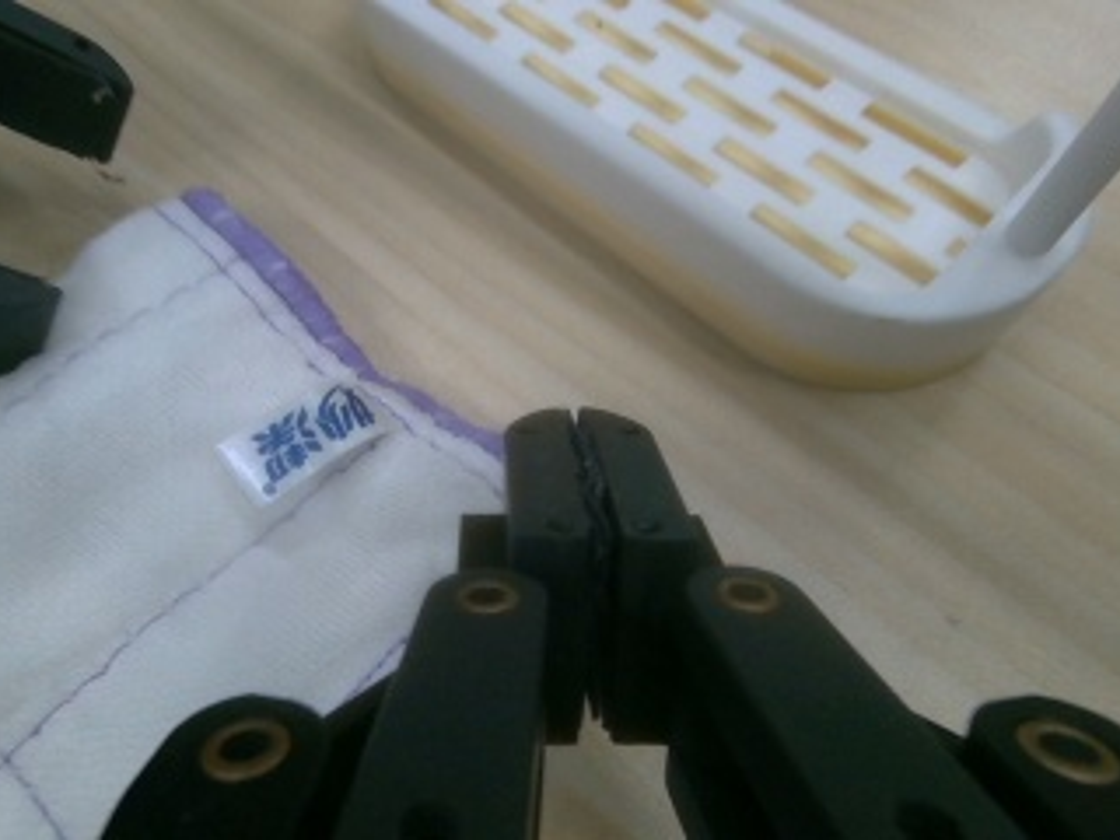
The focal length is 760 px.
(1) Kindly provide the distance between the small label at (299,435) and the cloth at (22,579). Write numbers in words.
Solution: six centimetres
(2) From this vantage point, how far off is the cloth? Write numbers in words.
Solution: thirteen centimetres
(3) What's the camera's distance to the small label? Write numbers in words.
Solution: twelve centimetres
